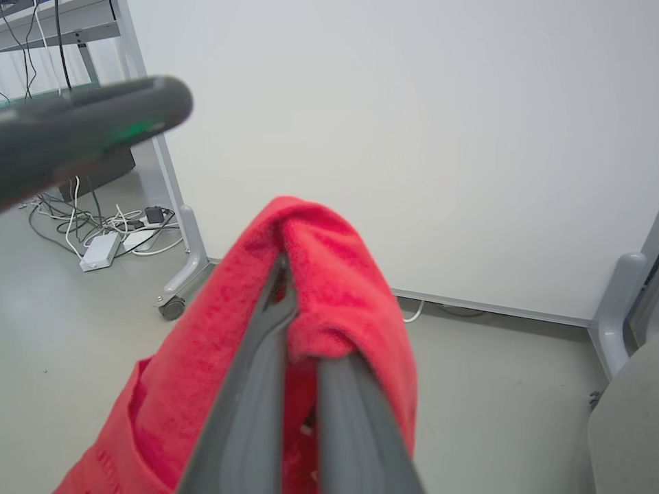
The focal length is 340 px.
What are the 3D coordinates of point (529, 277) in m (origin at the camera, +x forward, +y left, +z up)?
(0.677, -0.389, -0.059)

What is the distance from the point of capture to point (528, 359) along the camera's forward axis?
2.325 feet

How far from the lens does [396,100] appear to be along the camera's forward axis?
1.898 feet

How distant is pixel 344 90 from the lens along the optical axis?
597 millimetres

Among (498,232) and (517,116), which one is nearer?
(517,116)

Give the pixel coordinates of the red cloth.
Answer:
(341,302)

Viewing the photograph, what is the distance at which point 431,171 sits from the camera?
2.049ft

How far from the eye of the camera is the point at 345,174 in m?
0.680

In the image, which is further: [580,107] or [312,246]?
[580,107]

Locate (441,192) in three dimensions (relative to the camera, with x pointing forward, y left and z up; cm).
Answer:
(64.0, -20.6, 10.2)

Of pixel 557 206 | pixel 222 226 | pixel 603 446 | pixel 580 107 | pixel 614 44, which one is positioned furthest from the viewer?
pixel 222 226

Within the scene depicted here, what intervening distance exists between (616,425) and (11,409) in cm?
105.2

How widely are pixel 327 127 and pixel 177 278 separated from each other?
0.564 m

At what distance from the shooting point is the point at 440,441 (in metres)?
0.575

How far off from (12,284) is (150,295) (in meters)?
0.556

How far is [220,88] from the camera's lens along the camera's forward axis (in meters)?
0.666

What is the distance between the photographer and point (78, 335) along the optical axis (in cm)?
81.8

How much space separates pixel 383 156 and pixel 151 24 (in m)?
0.541
